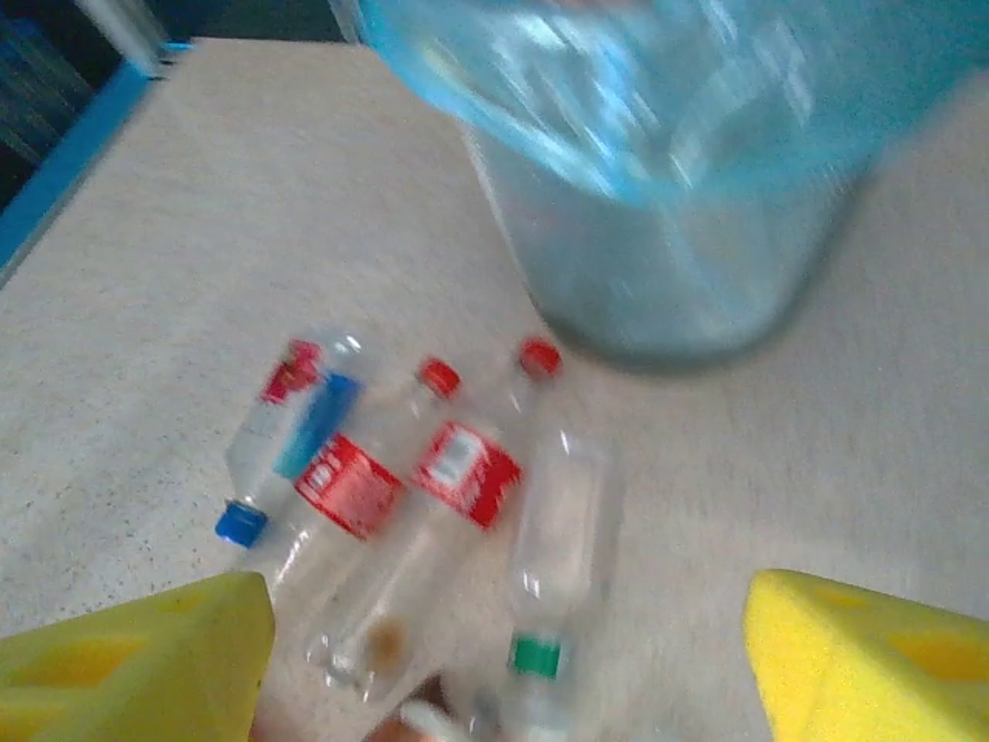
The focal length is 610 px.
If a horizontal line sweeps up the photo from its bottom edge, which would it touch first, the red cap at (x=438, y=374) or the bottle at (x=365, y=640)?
the bottle
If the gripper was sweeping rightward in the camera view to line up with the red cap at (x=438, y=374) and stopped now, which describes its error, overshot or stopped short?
overshot
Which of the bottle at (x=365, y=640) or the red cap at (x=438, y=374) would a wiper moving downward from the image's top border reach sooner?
the red cap
